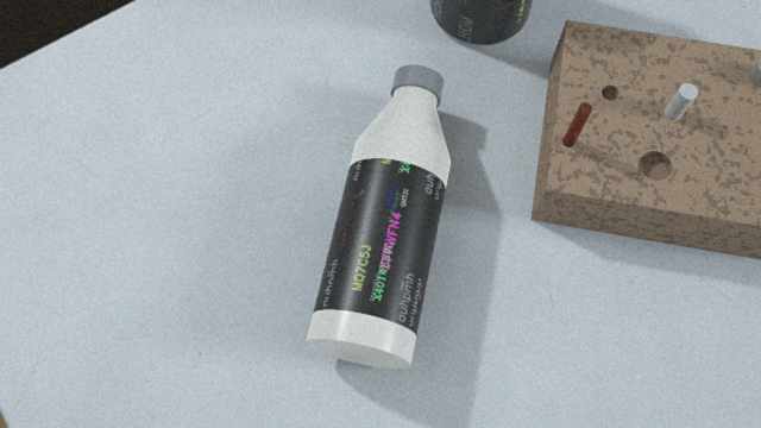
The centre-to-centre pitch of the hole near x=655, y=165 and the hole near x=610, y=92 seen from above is 4.9 cm.
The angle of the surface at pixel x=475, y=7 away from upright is 0°.
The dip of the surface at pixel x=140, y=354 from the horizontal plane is 0°.
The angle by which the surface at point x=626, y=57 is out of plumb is 90°.
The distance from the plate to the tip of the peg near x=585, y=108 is 3.8 cm.
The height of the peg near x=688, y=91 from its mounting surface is 2.4 cm.
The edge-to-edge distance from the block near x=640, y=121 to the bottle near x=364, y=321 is 5.3 cm.
